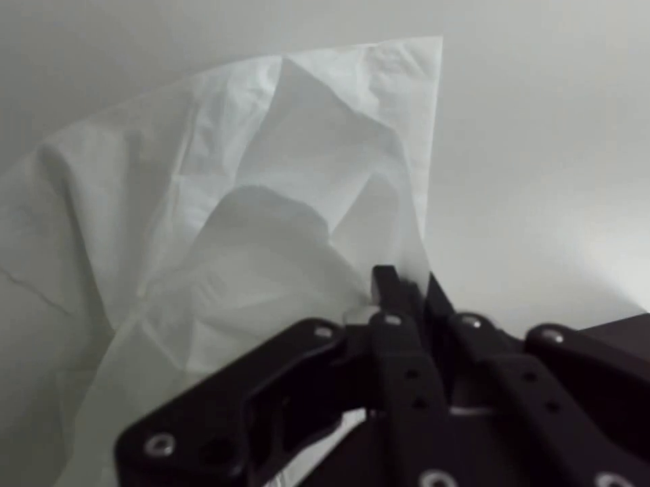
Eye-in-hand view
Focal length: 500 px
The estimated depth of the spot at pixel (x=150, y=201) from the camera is 197 millimetres.
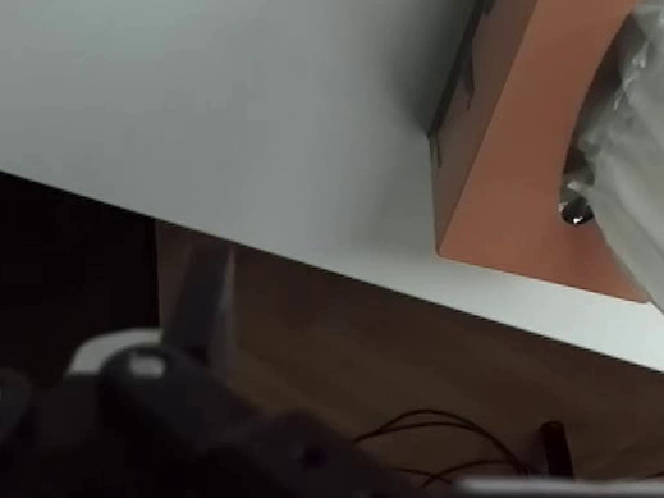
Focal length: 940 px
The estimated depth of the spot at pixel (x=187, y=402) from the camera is 109 millimetres.
